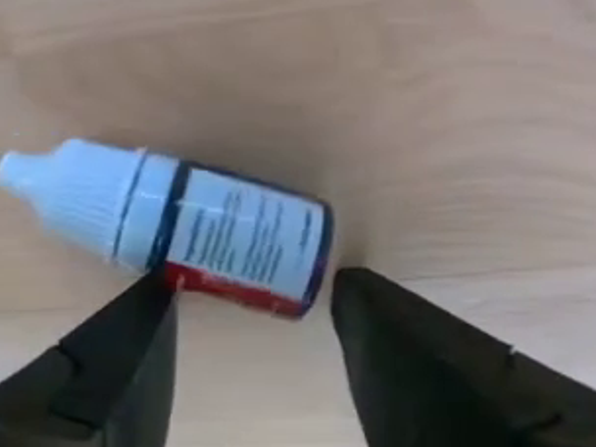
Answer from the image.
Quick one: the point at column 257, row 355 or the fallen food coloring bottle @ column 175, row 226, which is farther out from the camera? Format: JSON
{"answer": "point at column 257, row 355"}
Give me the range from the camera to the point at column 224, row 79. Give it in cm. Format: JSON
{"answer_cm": 9}
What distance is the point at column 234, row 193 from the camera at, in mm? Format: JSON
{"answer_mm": 89}
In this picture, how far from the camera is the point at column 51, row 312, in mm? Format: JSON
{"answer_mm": 103}
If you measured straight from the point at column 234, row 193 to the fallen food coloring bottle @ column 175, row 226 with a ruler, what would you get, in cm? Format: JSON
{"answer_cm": 1}
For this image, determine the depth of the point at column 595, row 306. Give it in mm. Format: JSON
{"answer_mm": 108}
